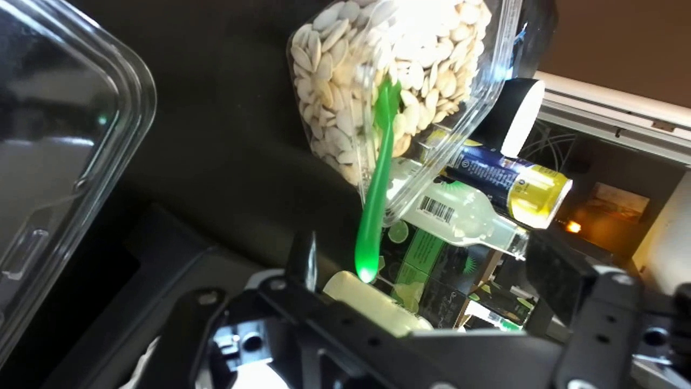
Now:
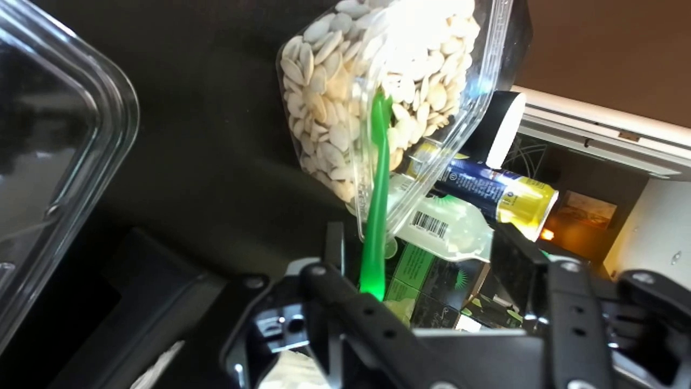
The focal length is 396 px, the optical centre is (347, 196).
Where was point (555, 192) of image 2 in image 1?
[568, 181]
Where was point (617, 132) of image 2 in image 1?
[651, 121]
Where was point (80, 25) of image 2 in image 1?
[103, 17]
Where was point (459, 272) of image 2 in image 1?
[468, 258]
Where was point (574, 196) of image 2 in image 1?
[603, 188]
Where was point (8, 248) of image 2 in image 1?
[42, 217]
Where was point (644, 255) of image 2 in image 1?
[677, 252]
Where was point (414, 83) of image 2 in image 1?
[423, 70]
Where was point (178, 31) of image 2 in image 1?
[193, 20]
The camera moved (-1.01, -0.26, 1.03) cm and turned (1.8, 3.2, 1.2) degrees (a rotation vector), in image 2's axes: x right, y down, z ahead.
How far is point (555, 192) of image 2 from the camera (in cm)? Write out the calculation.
Match in image 1: (568, 181)
Lens distortion: small
Corrected for the turn = (568, 181) rotated by (-1.8, -3.2, -1.2) degrees = (539, 189)
Shift in x = 539 − 555 = -16 px
Pixels from centre = 539 − 347 = 192 px
Depth = (focal length × move right − pixels from centre × move ahead) / shift = (396 × (-1.01) − 192 × 1.03) / (-16) = (-399.96 − 197.76) / (-16) = -597.72 / (-16) = 37.4 cm
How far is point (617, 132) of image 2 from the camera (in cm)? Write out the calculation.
Match in image 1: (651, 121)
Lens distortion: small
Corrected for the turn = (651, 121) rotated by (-1.8, -3.2, -1.2) degrees = (614, 131)
Shift in x = 614 − 617 = -3 px, too small to triangulate
Depth ≈ 187.3 cm
